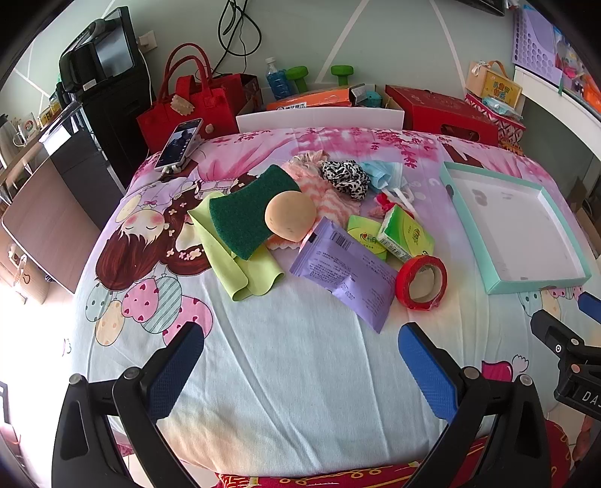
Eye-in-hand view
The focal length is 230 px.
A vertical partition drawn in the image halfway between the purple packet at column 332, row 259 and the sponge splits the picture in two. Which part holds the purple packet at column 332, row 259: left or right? right
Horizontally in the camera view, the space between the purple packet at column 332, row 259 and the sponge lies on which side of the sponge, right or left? right
